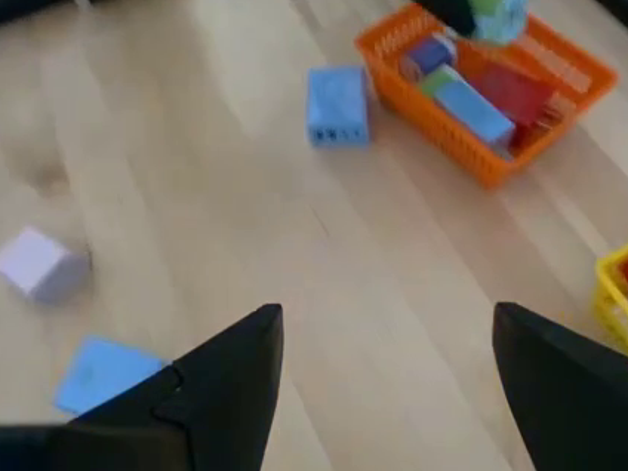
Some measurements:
**Question:** Tell me the distance from the viewpoint to the orange bin located at (485,82).
A: 9.7 inches B: 14.1 inches
**Answer:** B

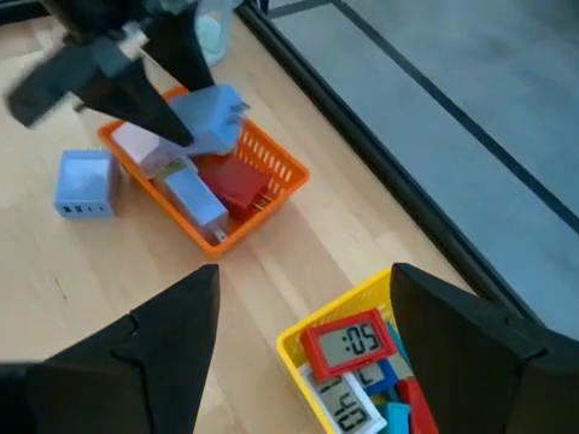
**Question:** Tell me the distance from the viewpoint to the yellow bin located at (354,303).
A: 26.3 inches B: 12.0 inches C: 57.5 inches D: 5.5 inches
**Answer:** B

